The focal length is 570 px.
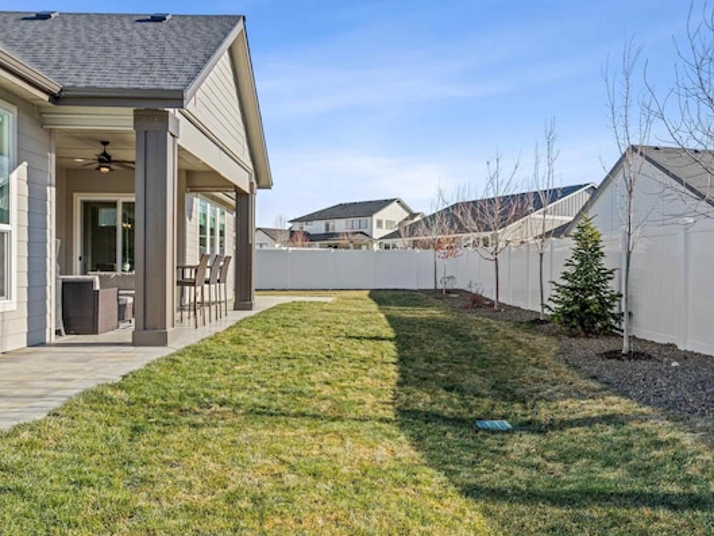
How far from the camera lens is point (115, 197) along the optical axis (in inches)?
430

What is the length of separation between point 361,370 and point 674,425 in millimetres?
3069

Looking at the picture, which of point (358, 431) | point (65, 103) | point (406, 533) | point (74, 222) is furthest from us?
point (74, 222)

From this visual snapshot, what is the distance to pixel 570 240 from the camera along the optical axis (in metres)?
11.3

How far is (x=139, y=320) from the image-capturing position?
678 centimetres

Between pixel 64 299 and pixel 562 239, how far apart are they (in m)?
9.20

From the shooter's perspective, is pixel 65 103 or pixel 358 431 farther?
pixel 65 103

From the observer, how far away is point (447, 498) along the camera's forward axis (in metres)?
3.10

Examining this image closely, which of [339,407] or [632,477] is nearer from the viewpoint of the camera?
[632,477]

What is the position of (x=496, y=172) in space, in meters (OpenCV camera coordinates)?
(4.19, -2.88, 17.04)

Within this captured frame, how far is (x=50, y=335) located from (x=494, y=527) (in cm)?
625

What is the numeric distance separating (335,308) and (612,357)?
6.69m

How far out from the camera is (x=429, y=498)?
10.1 feet

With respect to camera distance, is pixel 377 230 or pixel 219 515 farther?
pixel 377 230

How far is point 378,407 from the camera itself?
494cm

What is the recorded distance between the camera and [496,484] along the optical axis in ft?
11.1

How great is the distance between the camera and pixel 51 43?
7946 millimetres

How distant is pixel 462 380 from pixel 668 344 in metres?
3.62

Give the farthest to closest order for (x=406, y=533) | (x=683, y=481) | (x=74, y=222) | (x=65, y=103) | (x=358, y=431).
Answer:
(x=74, y=222), (x=65, y=103), (x=358, y=431), (x=683, y=481), (x=406, y=533)

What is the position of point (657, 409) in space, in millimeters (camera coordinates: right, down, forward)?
(2553, 1202, 4730)

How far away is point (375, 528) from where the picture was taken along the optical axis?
2686mm

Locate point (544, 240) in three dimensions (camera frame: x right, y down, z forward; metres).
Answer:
(4.13, -0.59, 12.39)

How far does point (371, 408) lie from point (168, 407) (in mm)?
1656
